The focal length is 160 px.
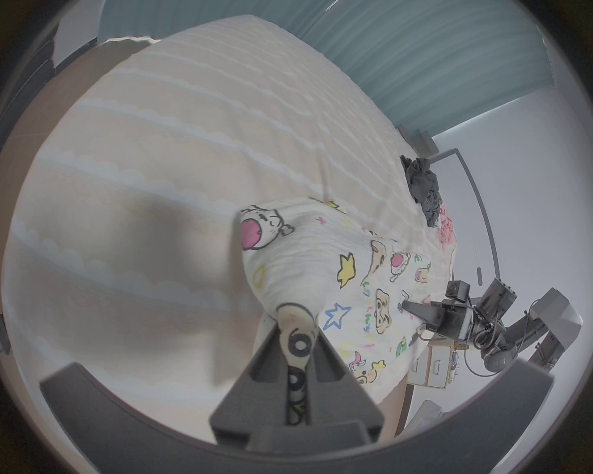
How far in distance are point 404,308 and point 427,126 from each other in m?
2.223

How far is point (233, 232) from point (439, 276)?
991 mm

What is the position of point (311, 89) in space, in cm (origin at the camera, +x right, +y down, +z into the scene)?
(3.7, -36.7, 31.0)

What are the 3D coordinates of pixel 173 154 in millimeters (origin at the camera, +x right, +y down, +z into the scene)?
(-116, -78, 117)

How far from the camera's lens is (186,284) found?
0.103 metres

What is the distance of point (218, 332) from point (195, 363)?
0.031m

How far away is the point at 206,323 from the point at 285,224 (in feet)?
0.315

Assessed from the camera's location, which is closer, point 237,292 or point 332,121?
point 237,292

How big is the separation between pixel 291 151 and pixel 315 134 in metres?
0.088

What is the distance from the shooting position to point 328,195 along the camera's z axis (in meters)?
0.227

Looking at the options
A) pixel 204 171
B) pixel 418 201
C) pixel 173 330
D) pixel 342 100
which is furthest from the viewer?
pixel 418 201

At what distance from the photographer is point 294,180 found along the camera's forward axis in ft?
0.642

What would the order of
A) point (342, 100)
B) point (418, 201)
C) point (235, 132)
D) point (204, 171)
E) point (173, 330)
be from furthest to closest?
point (418, 201)
point (342, 100)
point (235, 132)
point (204, 171)
point (173, 330)

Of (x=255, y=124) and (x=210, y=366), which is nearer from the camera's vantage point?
(x=210, y=366)

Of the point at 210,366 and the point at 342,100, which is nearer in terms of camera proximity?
the point at 210,366

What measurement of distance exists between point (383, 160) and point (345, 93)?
0.338 m

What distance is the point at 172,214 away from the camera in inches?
4.29

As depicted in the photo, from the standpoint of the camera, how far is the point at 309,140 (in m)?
0.238

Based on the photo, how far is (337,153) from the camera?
0.278 m

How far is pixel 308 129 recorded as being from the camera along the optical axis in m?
0.246

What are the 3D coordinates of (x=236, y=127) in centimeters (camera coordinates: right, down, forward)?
(-7.3, -13.2, 16.4)

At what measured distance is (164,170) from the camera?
0.110 meters

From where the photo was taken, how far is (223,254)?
12.6cm
